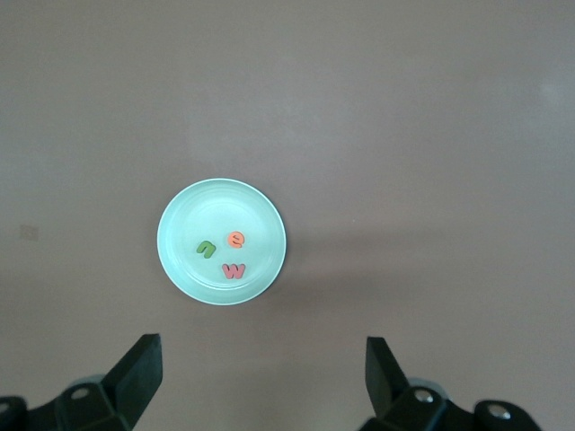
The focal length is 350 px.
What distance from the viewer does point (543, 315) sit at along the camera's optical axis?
0.561m

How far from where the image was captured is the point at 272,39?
51.9 centimetres

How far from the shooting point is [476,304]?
56.2 cm

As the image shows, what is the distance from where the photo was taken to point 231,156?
1.777 feet

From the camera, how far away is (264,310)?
1.873 ft

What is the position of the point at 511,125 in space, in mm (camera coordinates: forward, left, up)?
(527, -340, 140)

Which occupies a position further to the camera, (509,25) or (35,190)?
(35,190)

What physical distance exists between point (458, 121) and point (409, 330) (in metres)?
0.342

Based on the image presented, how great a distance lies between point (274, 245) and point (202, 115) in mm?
230

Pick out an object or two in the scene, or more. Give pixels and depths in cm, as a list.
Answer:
- green plate [221, 241]: 55.2 cm

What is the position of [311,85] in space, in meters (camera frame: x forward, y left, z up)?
(0.526, -0.033, 0.199)

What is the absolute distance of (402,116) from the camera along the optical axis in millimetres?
529

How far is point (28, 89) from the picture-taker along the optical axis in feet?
1.754

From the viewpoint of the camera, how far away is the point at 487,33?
0.511 metres

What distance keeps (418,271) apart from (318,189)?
20.8 centimetres

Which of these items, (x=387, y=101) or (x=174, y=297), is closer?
(x=387, y=101)

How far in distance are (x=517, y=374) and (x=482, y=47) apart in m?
0.529
